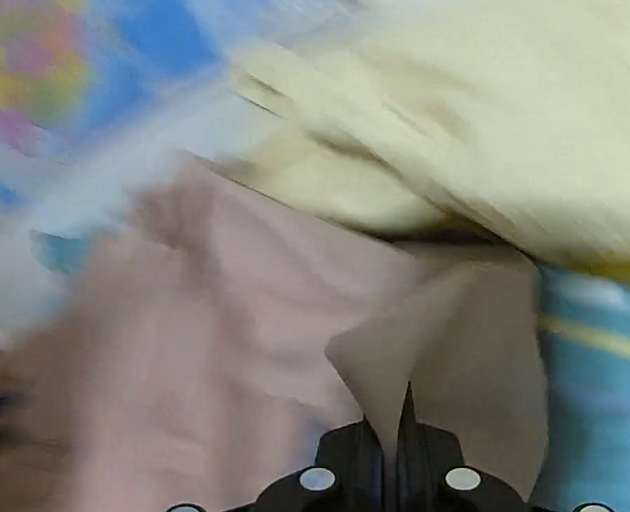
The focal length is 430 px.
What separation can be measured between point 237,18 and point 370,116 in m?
0.285

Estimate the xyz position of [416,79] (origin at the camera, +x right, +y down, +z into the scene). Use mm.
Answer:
(53, -99, 219)

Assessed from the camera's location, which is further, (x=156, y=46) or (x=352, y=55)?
(x=156, y=46)

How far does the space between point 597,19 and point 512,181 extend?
13.0 centimetres

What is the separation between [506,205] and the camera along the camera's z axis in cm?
17.9

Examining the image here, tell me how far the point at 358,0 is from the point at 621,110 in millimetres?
297

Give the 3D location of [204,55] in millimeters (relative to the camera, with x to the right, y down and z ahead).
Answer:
(-133, -229, 446)

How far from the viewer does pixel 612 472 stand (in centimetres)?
13.4

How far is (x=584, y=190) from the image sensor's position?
0.159 meters

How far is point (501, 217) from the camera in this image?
7.26 inches

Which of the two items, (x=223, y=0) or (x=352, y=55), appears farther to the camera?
(x=223, y=0)

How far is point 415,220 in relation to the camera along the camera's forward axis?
0.762 feet

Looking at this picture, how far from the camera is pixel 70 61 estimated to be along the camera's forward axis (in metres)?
0.474

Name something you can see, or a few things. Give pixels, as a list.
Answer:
- pink jacket (256,340)

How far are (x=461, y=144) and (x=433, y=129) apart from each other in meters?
0.016

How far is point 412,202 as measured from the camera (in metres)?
0.227

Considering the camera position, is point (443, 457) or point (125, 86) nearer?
point (443, 457)

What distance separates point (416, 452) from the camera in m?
0.080
